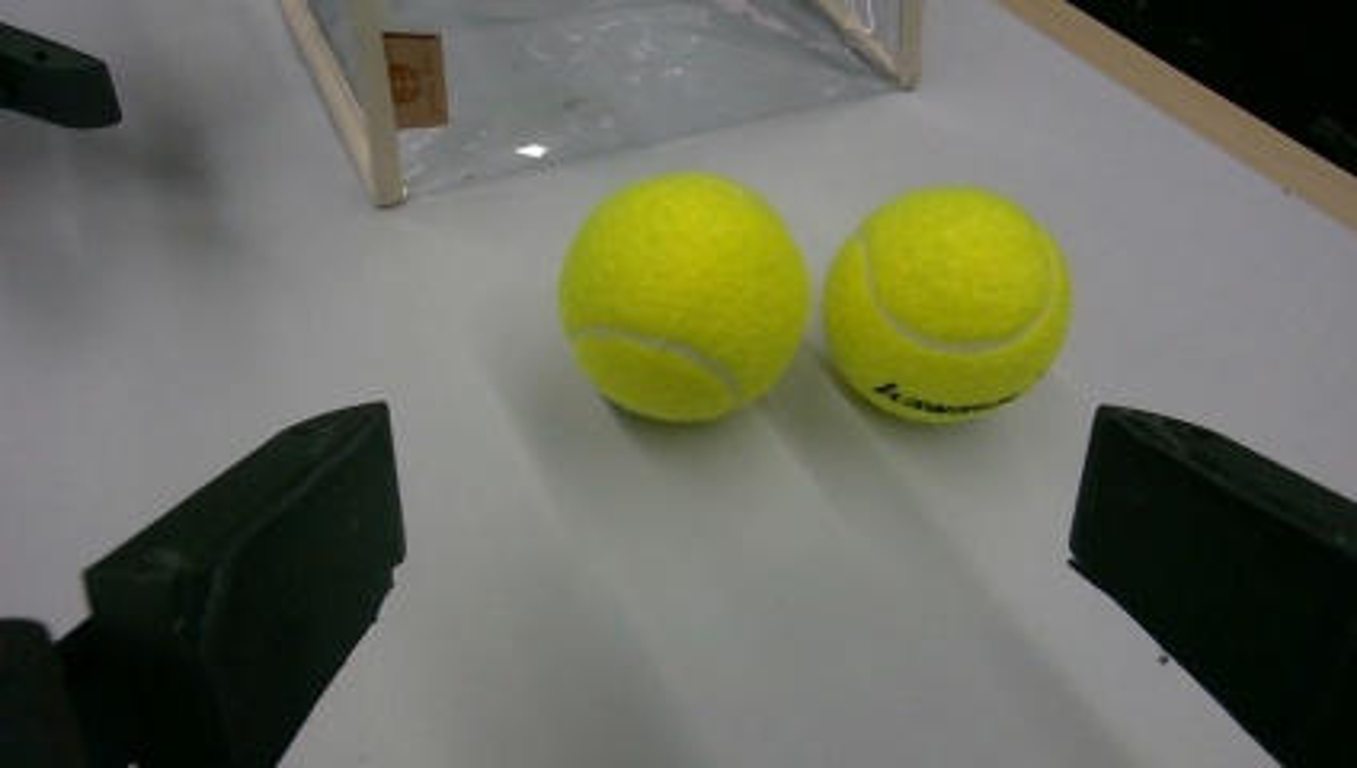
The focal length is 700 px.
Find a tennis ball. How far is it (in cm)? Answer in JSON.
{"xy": [686, 280], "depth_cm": 16.0}
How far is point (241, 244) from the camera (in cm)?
23.0
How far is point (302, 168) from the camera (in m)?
0.254
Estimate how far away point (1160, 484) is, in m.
0.078
